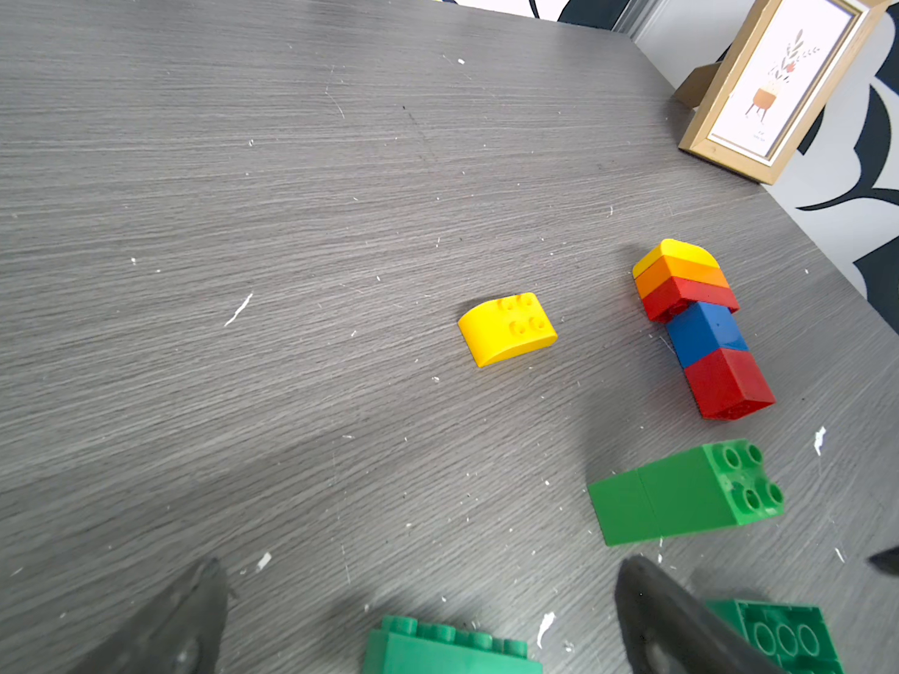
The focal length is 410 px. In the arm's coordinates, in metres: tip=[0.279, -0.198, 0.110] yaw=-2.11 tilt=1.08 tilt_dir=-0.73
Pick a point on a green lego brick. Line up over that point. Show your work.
Green lego brick: at (442, 669)
Going straight down, the gripper lands at: (340, 606)
Gap right in the picture ≈ 0.032 m
Gap up in the picture ≈ -0.019 m
Picture right, in the arm's axes = (cos(yaw), sin(yaw)) = (cos(-2.11), sin(-2.11)) = (-0.513, -0.858)
Picture up, in the arm's axes = (-sin(yaw), cos(yaw)) = (0.858, -0.513)
Move = gap right × picture right + gap up × picture up = 0.032 × (-0.513, -0.858) + (-0.019) × (0.858, -0.513) = (-0.033, -0.018) m
New position = tip + move = (0.279, -0.198) + (-0.033, -0.018) = (0.246, -0.216) m
Distance to move = √((-0.033)² + (-0.018)²) = 0.038 m
Already lined up (within 0.02 m)? 0.038 ≥ 0.02, so no
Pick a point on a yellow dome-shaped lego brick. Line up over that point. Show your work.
Yellow dome-shaped lego brick: at (507, 329)
Going straight down, the gripper lands at: (340, 606)
Gap right in the picture ≈ 0.084 m
Gap up in the picture ≈ 0.136 m
Picture right, in the arm's axes = (cos(yaw), sin(yaw)) = (cos(-2.11), sin(-2.11)) = (-0.513, -0.858)
Picture up, in the arm's axes = (-sin(yaw), cos(yaw)) = (0.858, -0.513)
Move = gap right × picture right + gap up × picture up = 0.084 × (-0.513, -0.858) + 0.136 × (0.858, -0.513) = (0.074, -0.142) m
New position = tip + move = (0.279, -0.198) + (0.074, -0.142) = (0.353, -0.340) m
Distance to move = √(0.074² + (-0.142)²) = 0.160 m
Already lined up (within 0.02 m)? 0.160 ≥ 0.02, so no
